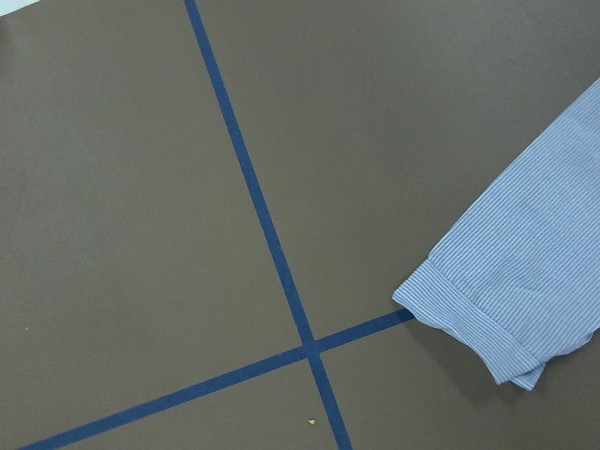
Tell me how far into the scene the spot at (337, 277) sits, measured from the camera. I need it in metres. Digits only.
0.350
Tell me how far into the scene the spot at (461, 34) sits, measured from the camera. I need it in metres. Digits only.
0.382
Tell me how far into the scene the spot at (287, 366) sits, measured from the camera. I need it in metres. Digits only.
0.340
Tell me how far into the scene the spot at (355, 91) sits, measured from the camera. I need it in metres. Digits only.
0.380
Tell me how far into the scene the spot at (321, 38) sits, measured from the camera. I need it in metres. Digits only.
0.393
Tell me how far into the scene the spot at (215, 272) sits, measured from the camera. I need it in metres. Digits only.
0.359
